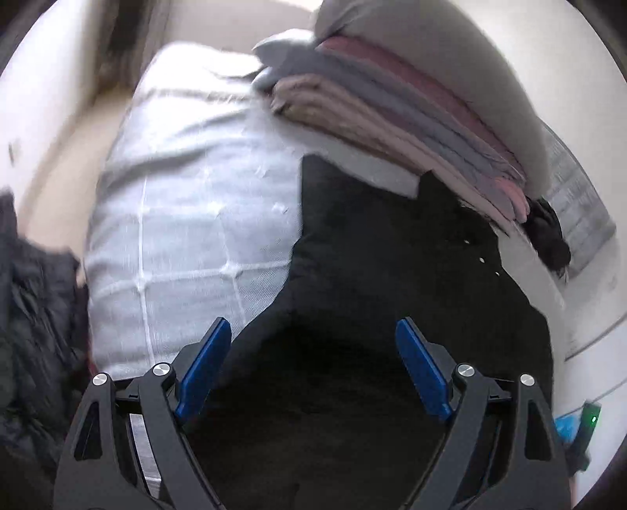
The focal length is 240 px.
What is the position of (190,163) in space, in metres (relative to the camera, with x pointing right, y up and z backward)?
(-0.132, 0.101, -0.228)

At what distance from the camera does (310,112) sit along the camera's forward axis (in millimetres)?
452

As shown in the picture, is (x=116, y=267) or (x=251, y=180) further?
(x=251, y=180)

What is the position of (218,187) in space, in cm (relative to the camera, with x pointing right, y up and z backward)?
(-9.2, 6.8, -22.3)

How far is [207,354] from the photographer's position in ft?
0.28

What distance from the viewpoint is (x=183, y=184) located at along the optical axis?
202 millimetres

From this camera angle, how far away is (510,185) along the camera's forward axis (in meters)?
0.54

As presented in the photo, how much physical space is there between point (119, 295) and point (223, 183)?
15.3 centimetres

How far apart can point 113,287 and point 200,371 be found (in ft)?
0.33

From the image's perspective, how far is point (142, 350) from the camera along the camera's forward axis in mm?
107

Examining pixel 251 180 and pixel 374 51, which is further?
pixel 374 51

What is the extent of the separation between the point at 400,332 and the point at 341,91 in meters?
0.50

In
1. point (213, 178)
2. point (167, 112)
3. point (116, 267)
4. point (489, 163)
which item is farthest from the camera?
point (489, 163)

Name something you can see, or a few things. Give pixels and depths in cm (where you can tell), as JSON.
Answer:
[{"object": "big black coat", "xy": [392, 283]}, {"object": "folded blankets", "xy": [392, 110], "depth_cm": 45.6}, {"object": "white bed cover", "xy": [188, 219]}]

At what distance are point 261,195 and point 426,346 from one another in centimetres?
20.9

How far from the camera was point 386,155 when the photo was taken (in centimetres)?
48.6

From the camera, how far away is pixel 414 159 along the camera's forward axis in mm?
488

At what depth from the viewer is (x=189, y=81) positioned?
15.99 inches
